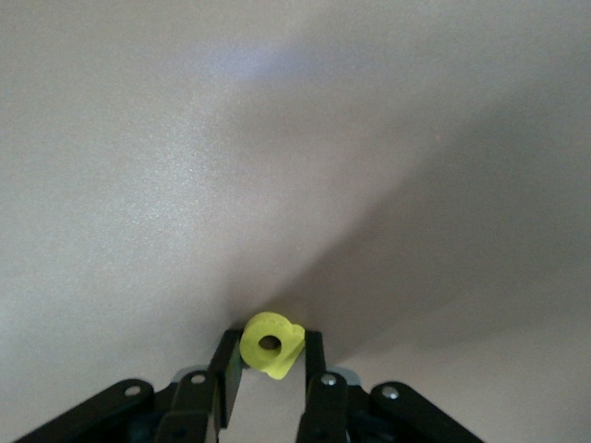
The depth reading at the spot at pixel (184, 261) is 15.2 centimetres.
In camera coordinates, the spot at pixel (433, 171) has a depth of 14.0 centimetres.
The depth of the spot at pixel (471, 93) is 13.3 centimetres.
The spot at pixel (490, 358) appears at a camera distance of 15.7 centimetres.
